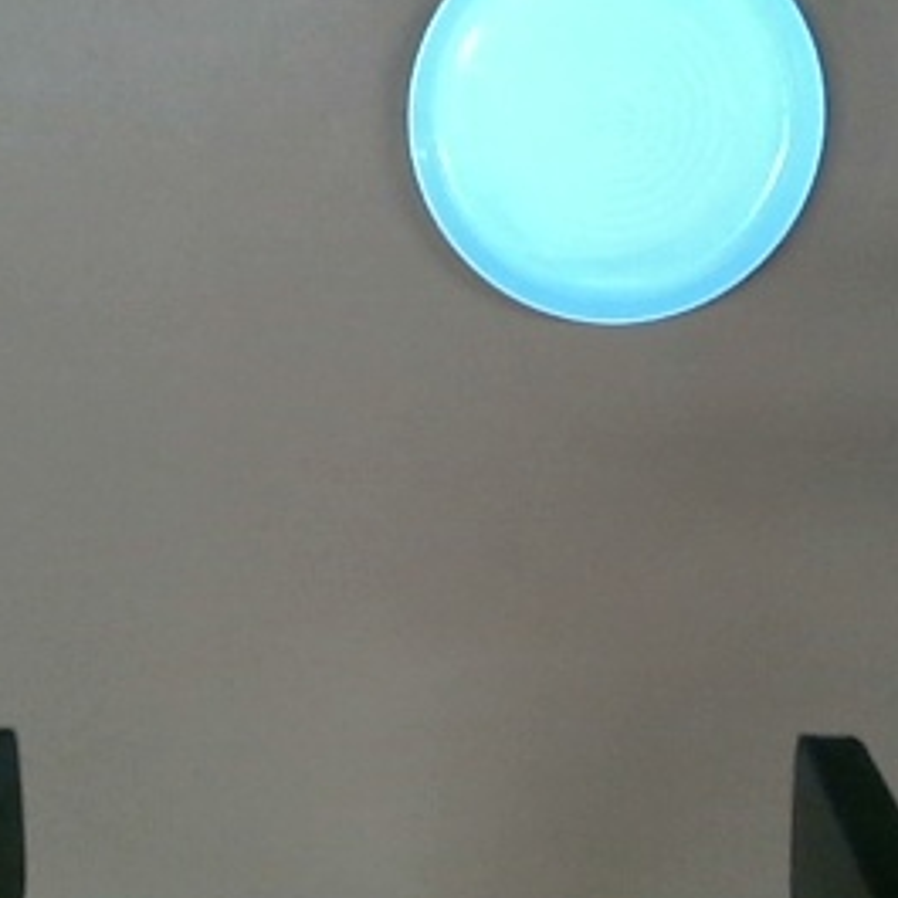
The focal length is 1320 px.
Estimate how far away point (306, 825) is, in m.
0.671
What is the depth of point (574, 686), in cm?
65.2
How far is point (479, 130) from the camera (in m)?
0.601
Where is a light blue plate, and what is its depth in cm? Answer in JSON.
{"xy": [618, 86], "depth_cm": 59.6}
